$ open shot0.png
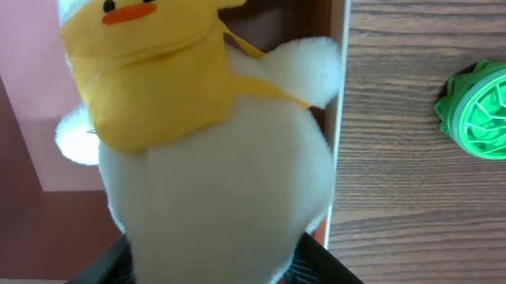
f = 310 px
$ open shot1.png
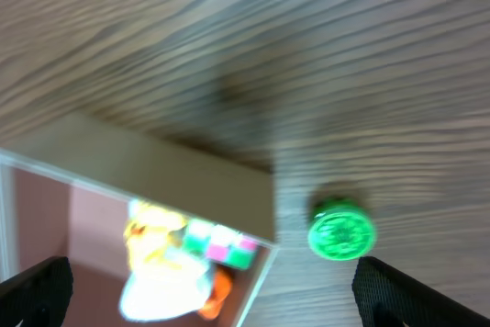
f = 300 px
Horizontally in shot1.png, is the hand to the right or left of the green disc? left
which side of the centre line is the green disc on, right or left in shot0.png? right
